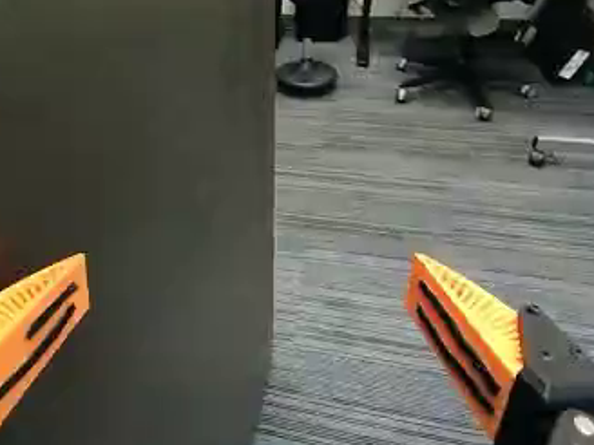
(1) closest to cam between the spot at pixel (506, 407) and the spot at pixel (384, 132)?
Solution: spot at pixel (506, 407)
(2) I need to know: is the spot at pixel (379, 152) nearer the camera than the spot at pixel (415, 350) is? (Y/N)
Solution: N.
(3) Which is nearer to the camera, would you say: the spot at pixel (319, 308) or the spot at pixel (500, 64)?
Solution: spot at pixel (319, 308)
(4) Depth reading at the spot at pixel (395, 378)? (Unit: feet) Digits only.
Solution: 3.7
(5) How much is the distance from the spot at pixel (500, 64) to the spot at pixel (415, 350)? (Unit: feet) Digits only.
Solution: 6.3
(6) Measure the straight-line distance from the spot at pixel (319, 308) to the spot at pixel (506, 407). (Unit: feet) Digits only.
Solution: 3.7
